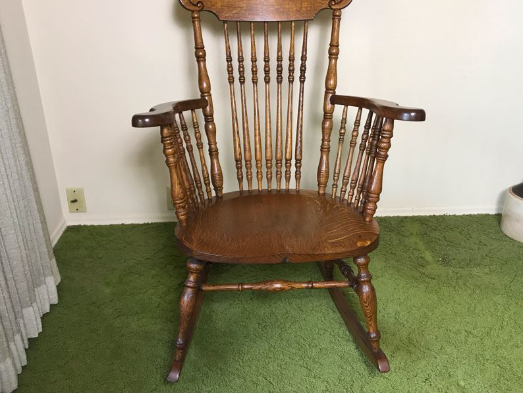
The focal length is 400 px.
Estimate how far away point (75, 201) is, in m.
1.893
